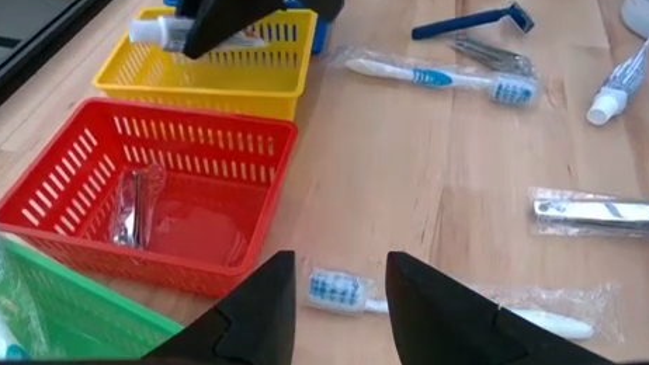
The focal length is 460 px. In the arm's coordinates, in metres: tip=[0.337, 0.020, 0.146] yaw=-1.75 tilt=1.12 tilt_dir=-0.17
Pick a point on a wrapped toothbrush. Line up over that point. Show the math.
Wrapped toothbrush: at (340, 291)
Where the gripper would land: below the picture
Error right in the picture ≈ 0.008 m
Error up in the picture ≈ 0.079 m
Picture right, in the arm's axes = (cos(yaw), sin(yaw)) = (cos(-1.75), sin(-1.75)) = (-0.178, -0.984)
Picture up, in the arm's axes = (-sin(yaw), cos(yaw)) = (0.984, -0.178)
Move = error right × picture right + error up × picture up = 0.008 × (-0.178, -0.984) + 0.079 × (0.984, -0.178) = (0.076, -0.022) m
Goal = tip + move = (0.337, 0.020) + (0.076, -0.022) = (0.413, -0.002) m
Length of the move = √(0.076² + (-0.022)²) = 0.079 m
Lined up already (within 0.02 m)? 0.079 ≥ 0.02, so no
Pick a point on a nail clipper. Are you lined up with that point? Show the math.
Nail clipper: at (601, 214)
Where the gripper would land: below the picture
Error right in the picture ≈ 0.179 m
Error up in the picture ≈ 0.133 m
Picture right, in the arm's axes = (cos(yaw), sin(yaw)) = (cos(-1.75), sin(-1.75)) = (-0.178, -0.984)
Picture up, in the arm's axes = (-sin(yaw), cos(yaw)) = (0.984, -0.178)
Move = error right × picture right + error up × picture up = 0.179 × (-0.178, -0.984) + 0.133 × (0.984, -0.178) = (0.099, -0.200) m
Goal = tip + move = (0.337, 0.020) + (0.099, -0.200) = (0.436, -0.180) m
Length of the move = √(0.099² + (-0.200)²) = 0.223 m
Lined up (within 0.02 m)? 0.223 ≥ 0.02, so no
